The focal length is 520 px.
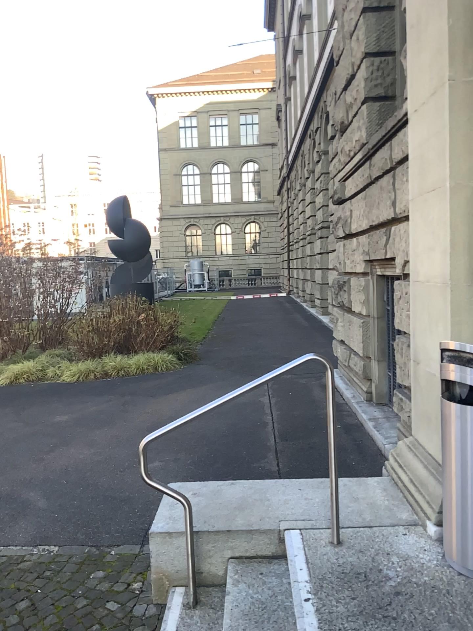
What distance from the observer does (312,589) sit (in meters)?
2.30

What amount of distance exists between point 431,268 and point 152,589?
2.38m

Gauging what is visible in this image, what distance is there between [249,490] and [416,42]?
2.90 m

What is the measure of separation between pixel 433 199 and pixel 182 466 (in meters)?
3.32

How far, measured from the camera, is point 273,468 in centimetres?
463

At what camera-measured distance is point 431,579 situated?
89.5 inches

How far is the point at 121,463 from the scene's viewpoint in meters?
4.89

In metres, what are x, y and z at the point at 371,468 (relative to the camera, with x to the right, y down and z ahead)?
(1.18, 1.39, 4.53)

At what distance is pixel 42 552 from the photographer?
3.42m

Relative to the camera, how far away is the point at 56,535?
3639 millimetres

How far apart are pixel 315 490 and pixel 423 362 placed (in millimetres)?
1005

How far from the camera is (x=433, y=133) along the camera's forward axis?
2.75m

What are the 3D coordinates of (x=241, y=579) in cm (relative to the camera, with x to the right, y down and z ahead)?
(3, 134, 259)

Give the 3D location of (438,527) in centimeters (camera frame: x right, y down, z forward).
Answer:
(103, 111, 266)

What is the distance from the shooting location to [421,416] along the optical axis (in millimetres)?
3035

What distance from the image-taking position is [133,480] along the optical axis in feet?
14.8

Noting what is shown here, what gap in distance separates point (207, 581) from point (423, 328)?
1.84m
